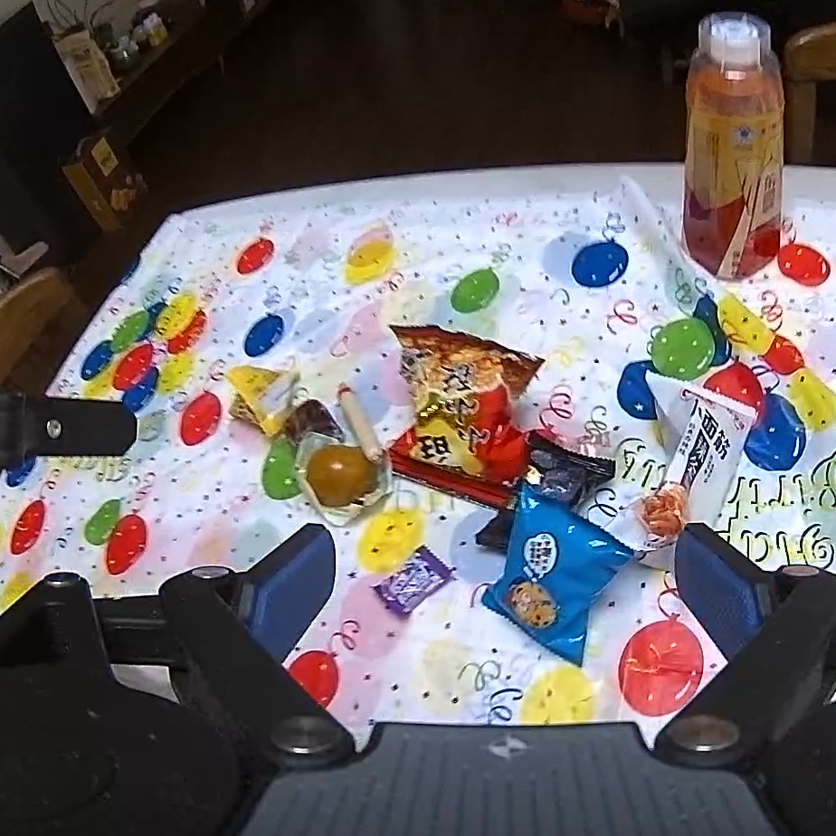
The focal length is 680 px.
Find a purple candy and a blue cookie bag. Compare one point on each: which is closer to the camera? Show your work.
Purple candy: pixel (424, 572), depth: about 37.7 cm
Blue cookie bag: pixel (560, 560), depth: about 31.6 cm
Comparison: 31.6 < 37.7
Answer: blue cookie bag
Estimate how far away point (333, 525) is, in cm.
41.4
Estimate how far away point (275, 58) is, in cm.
275.8
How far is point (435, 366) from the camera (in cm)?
39.5
